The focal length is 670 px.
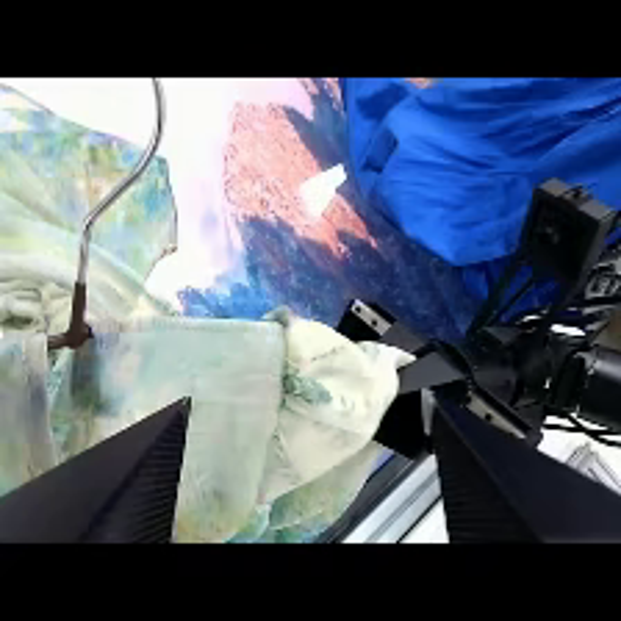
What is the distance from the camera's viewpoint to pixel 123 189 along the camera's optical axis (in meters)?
0.696

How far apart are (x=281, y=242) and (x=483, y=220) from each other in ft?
0.778

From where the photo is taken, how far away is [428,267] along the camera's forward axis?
2.743ft

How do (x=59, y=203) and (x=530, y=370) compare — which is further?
(x=59, y=203)

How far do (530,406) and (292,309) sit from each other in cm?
34.9

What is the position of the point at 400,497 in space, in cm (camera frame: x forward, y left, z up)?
(69.1, -11.5, -18.3)

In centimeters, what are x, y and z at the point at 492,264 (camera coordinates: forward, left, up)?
(78.7, -23.9, 6.7)

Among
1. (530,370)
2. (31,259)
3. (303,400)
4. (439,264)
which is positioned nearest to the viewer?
(303,400)

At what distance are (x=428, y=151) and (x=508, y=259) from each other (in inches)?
6.26

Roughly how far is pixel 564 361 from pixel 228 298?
36.7 cm

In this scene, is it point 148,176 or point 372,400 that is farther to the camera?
point 148,176

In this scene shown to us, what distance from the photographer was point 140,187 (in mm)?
721

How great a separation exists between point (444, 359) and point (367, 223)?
50.1 centimetres

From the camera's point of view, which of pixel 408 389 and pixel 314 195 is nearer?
pixel 408 389

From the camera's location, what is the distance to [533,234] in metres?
0.373

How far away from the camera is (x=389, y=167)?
77.9cm

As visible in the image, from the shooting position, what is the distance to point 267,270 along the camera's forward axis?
2.436ft

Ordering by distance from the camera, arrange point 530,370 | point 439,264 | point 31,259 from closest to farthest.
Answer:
point 530,370
point 31,259
point 439,264

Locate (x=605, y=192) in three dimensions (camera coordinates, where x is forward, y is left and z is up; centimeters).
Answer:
(68.2, -32.3, 13.2)

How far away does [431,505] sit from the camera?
0.699m

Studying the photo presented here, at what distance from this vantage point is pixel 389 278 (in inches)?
31.67

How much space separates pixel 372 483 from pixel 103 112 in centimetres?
50.3

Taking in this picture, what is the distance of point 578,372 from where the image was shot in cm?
43.9
